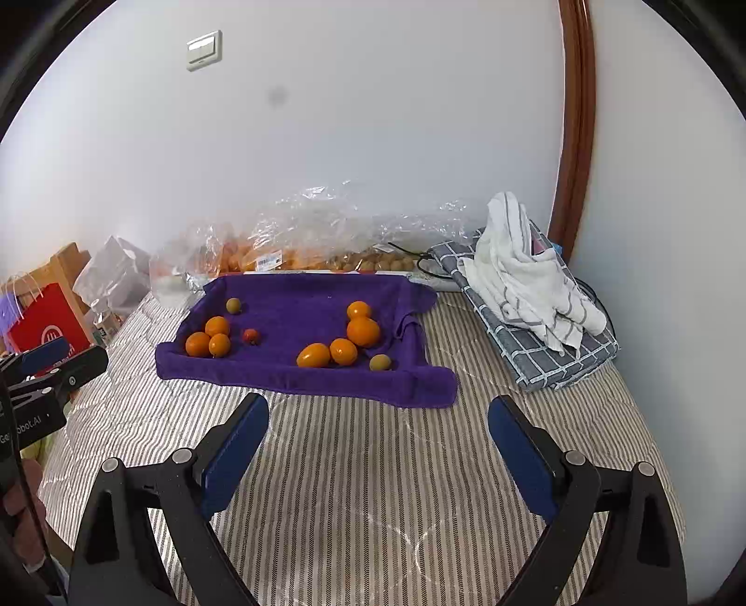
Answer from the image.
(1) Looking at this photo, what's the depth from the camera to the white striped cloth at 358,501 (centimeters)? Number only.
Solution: 22.4
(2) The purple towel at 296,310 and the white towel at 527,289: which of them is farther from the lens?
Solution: purple towel
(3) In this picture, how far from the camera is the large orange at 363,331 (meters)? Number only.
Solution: 0.358
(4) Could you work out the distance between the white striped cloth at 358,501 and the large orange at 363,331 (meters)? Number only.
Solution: 0.202
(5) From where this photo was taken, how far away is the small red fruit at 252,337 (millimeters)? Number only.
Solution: 371
